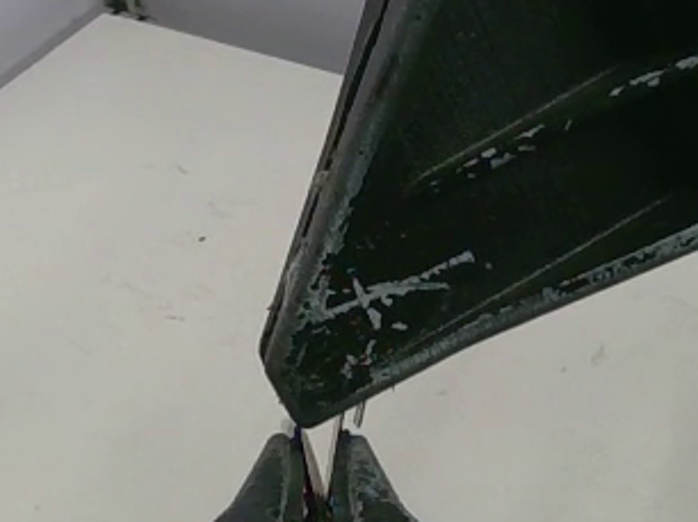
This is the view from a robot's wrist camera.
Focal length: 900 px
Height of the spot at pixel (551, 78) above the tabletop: 0.344 metres
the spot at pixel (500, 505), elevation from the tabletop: 0.000 metres
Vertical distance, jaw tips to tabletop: 0.292 metres
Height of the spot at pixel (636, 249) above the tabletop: 0.325 metres
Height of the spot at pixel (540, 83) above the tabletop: 0.343 metres
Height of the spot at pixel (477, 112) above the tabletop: 0.341 metres
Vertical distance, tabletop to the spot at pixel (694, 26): 0.351 metres
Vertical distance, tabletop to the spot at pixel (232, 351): 0.000 metres
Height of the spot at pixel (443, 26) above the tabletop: 0.351 metres
